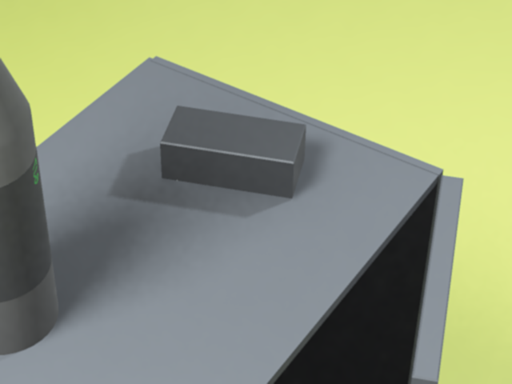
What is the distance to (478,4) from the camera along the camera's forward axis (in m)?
1.927

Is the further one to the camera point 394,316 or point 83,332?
point 394,316

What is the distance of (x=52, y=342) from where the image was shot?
649 millimetres

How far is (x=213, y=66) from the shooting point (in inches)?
70.41

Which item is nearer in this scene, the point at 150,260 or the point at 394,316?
the point at 150,260

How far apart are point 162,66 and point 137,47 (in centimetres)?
99.3

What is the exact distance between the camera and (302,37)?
6.067ft

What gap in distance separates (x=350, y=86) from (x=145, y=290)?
43.87 inches

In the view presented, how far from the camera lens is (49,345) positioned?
0.647 m

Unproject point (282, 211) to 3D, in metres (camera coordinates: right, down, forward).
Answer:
(0.016, 0.012, 0.731)

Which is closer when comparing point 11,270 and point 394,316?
point 11,270

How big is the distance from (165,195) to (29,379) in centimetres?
16.0

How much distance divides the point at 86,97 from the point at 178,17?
245 mm

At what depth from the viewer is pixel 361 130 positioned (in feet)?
5.499

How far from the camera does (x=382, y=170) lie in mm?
761

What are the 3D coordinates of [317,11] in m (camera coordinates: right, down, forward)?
(0.097, -0.287, 1.905)

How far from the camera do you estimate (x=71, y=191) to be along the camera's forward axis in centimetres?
74.2
